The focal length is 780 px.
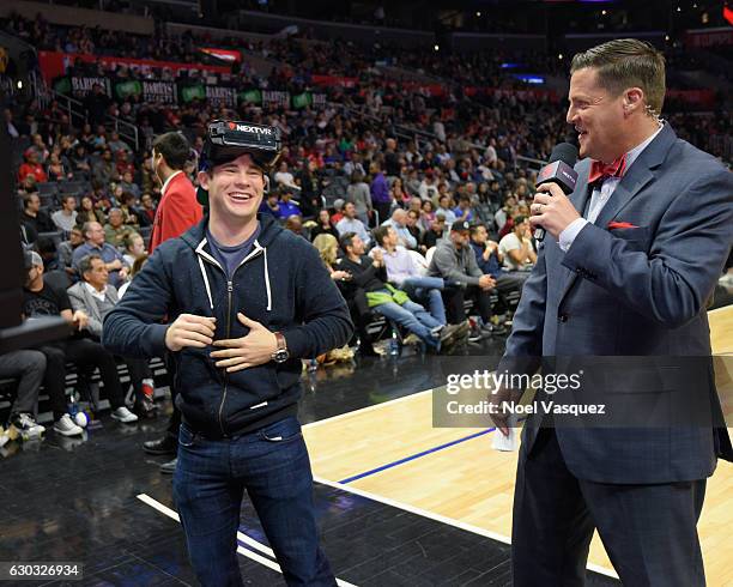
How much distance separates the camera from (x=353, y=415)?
5.78 meters

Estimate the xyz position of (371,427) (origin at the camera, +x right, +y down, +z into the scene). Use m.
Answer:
(0.04, 0.93, 5.47)

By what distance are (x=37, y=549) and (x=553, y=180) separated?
301 centimetres

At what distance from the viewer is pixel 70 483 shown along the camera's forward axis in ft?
14.8

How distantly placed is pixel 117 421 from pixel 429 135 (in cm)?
1617

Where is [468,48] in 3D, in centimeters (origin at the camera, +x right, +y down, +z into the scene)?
(471, -1127, 3600)

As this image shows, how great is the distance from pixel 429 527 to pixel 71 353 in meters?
3.32

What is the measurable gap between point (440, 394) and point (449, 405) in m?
0.95

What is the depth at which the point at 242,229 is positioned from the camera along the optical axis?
2.19 meters

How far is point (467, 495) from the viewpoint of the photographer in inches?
163

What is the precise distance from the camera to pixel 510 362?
2.28 meters

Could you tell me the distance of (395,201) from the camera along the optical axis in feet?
43.9

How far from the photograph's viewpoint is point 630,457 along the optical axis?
1.88 m

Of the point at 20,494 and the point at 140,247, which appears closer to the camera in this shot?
the point at 20,494

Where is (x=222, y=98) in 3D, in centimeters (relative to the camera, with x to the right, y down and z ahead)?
(-341, -460, 1850)

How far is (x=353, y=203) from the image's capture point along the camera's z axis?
41.5 ft

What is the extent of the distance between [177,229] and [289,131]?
44.6 ft

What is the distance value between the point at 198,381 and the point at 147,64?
18663mm

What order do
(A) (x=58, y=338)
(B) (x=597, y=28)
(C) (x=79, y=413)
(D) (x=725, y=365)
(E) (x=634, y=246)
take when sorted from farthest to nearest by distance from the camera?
(B) (x=597, y=28) → (D) (x=725, y=365) → (C) (x=79, y=413) → (E) (x=634, y=246) → (A) (x=58, y=338)

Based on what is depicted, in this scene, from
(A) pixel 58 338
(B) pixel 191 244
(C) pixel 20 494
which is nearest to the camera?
(A) pixel 58 338

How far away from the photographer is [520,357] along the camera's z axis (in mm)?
2271

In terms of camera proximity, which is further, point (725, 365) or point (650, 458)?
point (725, 365)

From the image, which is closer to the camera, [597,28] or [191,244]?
[191,244]
